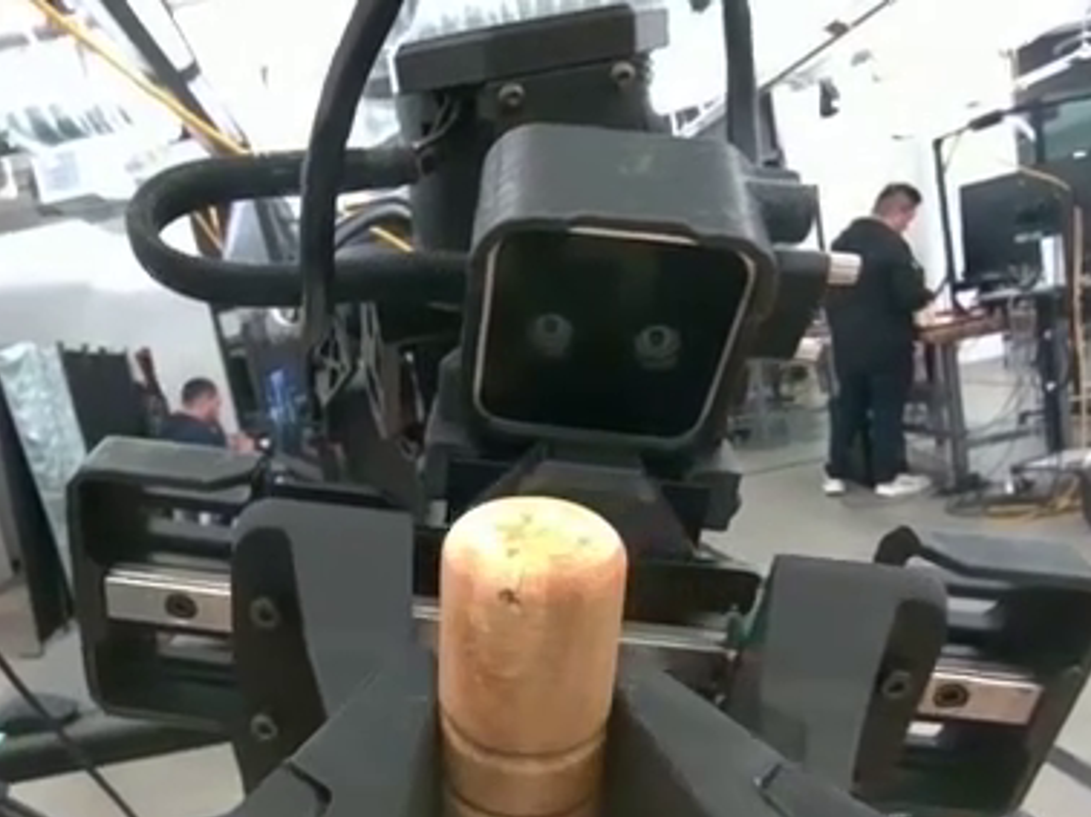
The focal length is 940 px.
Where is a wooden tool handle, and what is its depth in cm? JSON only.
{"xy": [532, 558], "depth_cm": 8.1}
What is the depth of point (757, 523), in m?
4.93
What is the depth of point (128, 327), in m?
5.76
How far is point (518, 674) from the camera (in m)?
0.08
